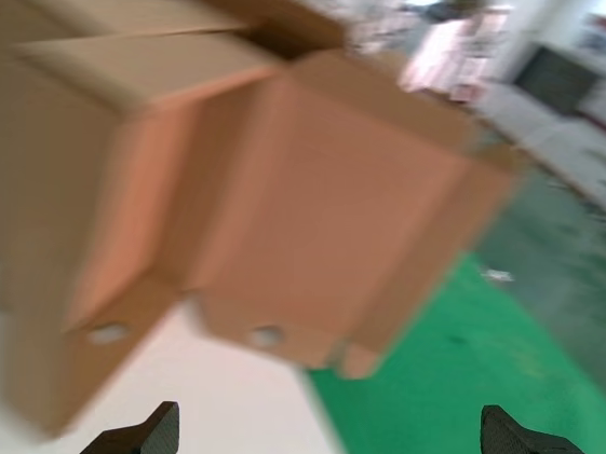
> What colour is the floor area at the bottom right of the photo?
Bright green
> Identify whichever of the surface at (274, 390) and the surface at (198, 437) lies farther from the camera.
The surface at (274, 390).
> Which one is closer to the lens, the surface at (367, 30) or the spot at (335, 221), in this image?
The spot at (335, 221).
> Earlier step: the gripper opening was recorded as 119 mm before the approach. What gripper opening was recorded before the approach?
119 mm
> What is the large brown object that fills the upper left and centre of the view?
It is folded cardboard, with flaps and round holes near its lower edge.
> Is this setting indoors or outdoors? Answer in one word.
Indoors
